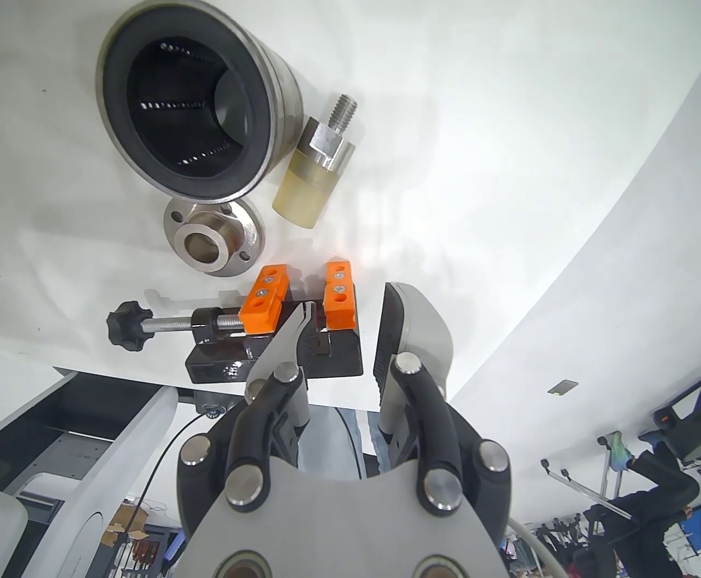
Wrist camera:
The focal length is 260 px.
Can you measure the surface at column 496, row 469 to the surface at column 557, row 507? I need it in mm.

~3295 mm

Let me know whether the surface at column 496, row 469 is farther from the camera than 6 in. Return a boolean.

false

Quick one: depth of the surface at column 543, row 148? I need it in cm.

Its depth is about 14.0 cm.

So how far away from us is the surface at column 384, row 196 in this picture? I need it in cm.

Somewhere near 15.4 cm.

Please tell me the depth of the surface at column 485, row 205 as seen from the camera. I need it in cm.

15.9 cm from the camera.

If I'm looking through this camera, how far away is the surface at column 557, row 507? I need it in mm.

About 2177 mm from the camera.

